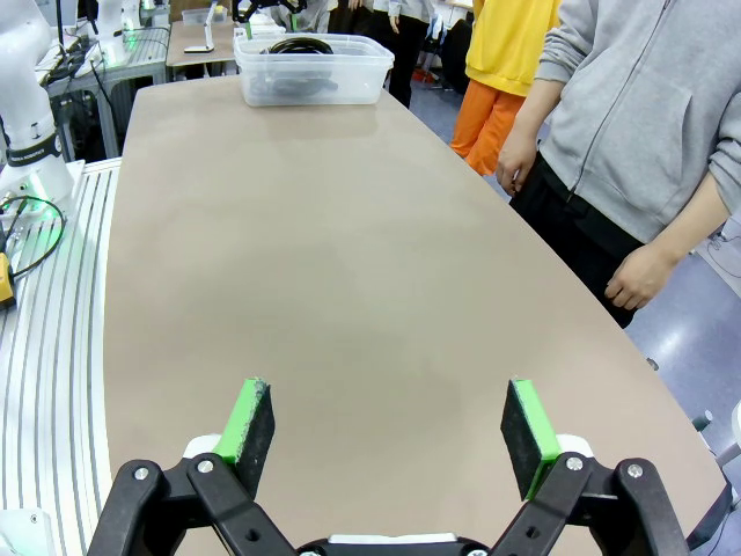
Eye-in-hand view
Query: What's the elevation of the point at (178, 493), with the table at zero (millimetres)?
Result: Its height is 236 mm.
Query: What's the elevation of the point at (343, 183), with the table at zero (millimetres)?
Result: Its height is 0 mm.
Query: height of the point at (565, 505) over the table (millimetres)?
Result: It's 256 mm up.
